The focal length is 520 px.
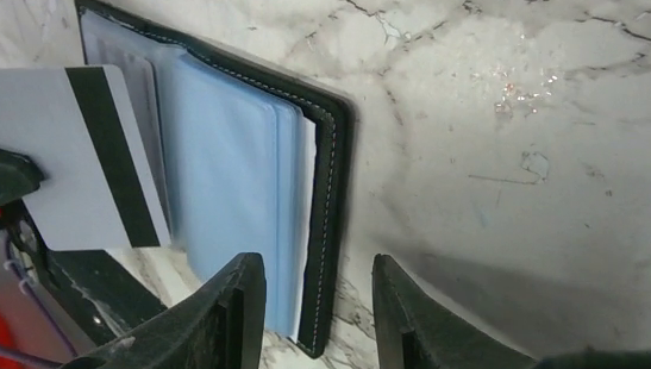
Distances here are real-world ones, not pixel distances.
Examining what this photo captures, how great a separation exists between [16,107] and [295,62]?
0.10m

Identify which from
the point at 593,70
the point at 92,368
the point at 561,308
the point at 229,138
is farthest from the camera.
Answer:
the point at 229,138

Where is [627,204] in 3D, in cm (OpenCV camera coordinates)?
(6.2, 0.4, 10.5)

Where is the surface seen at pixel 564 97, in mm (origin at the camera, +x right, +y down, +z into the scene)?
(50, -18, 107)

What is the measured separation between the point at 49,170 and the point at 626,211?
0.19m

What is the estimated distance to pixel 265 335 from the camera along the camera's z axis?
0.23 meters

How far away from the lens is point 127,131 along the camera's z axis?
0.19 meters

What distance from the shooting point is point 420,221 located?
0.14 m

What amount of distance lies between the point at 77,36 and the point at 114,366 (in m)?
0.23

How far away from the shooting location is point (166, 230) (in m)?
0.22

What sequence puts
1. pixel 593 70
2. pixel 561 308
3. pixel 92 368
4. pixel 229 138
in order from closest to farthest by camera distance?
pixel 92 368, pixel 593 70, pixel 561 308, pixel 229 138

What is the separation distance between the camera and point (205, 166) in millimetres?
192

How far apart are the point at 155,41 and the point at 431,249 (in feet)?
0.42

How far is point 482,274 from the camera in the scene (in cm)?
13.6

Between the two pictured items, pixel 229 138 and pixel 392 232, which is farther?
pixel 229 138

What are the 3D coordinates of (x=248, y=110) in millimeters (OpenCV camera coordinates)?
(-24, -23, 164)

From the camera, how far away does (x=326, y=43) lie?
0.15 meters

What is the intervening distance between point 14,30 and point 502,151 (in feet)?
1.00

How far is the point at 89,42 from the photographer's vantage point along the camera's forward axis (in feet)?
0.73

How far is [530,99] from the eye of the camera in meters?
0.11

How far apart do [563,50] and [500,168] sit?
0.03 meters

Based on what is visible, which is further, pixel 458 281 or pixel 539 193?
pixel 458 281

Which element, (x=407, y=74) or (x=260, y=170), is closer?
(x=407, y=74)
